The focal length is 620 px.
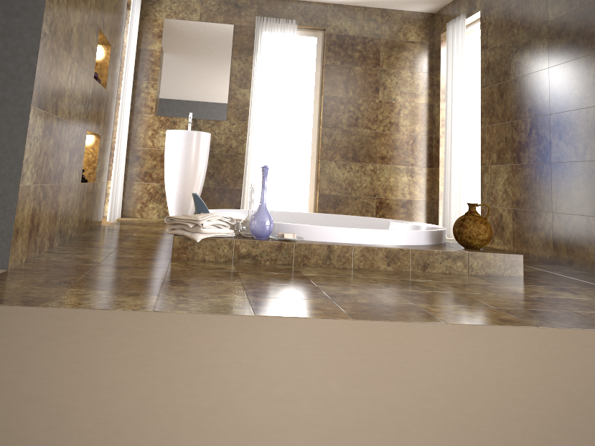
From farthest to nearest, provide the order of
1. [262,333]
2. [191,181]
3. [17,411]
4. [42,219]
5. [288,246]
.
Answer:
1. [191,181]
2. [288,246]
3. [42,219]
4. [262,333]
5. [17,411]

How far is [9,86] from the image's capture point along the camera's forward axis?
107 inches

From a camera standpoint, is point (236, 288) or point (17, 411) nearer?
point (17, 411)

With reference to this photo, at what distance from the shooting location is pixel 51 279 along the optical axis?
8.58ft

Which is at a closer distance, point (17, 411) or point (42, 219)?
point (17, 411)

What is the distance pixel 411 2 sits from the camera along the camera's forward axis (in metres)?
6.54

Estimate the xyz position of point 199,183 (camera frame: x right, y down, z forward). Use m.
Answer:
(-0.98, -0.39, 6.31)

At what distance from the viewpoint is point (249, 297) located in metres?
2.54

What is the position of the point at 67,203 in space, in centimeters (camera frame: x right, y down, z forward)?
(-140, -12, 383)

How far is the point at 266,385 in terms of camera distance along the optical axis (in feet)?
4.94

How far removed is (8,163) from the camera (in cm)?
273

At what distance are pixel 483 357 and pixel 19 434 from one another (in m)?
1.24

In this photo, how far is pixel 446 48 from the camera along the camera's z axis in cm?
675

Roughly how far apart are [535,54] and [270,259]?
9.26 feet

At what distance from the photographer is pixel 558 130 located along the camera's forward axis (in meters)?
4.56

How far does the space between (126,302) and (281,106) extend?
185 inches

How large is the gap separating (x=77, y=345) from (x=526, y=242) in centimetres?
411

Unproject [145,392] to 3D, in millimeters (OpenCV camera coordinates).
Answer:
(-314, 336, 1396)

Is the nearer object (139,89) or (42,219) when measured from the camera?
(42,219)

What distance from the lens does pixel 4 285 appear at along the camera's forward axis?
2.41 m

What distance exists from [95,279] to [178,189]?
3.59 meters

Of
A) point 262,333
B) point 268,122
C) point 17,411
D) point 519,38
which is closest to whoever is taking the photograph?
point 17,411

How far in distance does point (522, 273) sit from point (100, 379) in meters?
2.91
